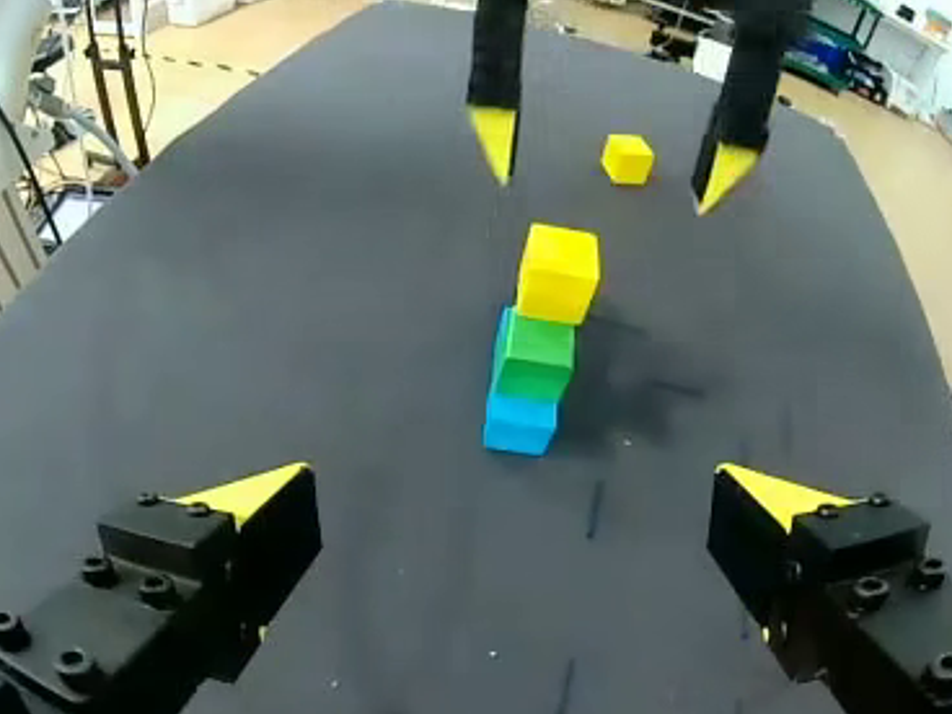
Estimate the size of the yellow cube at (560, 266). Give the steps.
Actual size: about 4.0 cm
Endpoints: (552, 319), (567, 229)
Size in pixels = sqrt((567 - 552)^2 + (319 - 229)^2) = 91 px
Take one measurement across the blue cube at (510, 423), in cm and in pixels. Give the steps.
Actual size: about 3.0 cm
Endpoints: (488, 419), (551, 432)
Size in pixels = sqrt((551 - 488)^2 + (432 - 419)^2) = 64 px
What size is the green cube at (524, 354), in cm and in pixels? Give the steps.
Actual size: about 3.5 cm
Endpoints: (494, 350), (574, 363)
Size in pixels = sqrt((574 - 494)^2 + (363 - 350)^2) = 81 px
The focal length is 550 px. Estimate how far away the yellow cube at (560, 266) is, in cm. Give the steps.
Depth = focal length * actual size / size in pixels = 550 * 4.0 / 91 = 24.2 cm
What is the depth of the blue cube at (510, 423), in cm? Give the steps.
Depth = focal length * actual size / size in pixels = 550 * 3.0 / 64 = 25.8 cm
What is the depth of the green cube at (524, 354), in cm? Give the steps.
Depth = focal length * actual size / size in pixels = 550 * 3.5 / 81 = 23.8 cm
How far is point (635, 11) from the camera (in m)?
3.276
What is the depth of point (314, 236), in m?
0.337
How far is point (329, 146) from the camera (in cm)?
41.2
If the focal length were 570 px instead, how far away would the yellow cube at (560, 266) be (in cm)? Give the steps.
Depth = focal length * actual size / size in pixels = 570 * 4.0 / 91 = 25.1 cm
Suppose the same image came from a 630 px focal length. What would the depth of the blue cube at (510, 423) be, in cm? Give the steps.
Depth = focal length * actual size / size in pixels = 630 * 3.0 / 64 = 29.5 cm
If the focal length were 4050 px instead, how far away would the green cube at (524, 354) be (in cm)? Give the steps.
Depth = focal length * actual size / size in pixels = 4050 * 3.5 / 81 = 175.0 cm
